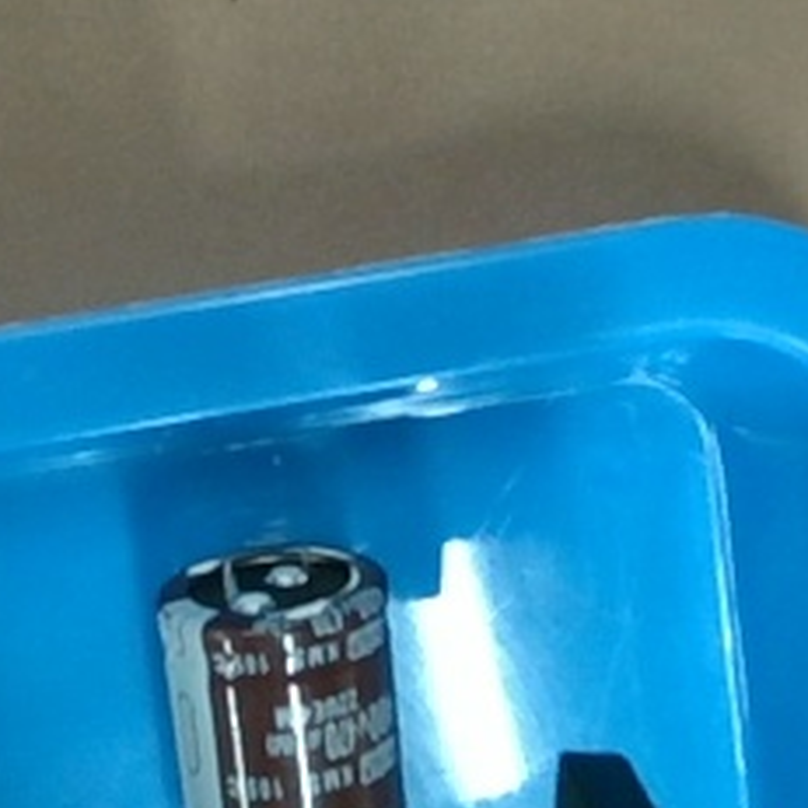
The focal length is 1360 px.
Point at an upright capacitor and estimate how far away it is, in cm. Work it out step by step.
Pixel: (299, 757)
Edges: (181, 767), (401, 747)
Size in pixels = sqrt((401 - 181)**2 + (767 - 747)**2) = 221 px
Actual size ~ 2.8 cm
Distance from the camera = focal length * actual size / size in pixels = 1360 * 2.8 / 221 = 17.2 cm
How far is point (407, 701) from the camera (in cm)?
19.5
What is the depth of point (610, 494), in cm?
19.2
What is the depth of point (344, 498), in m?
0.190
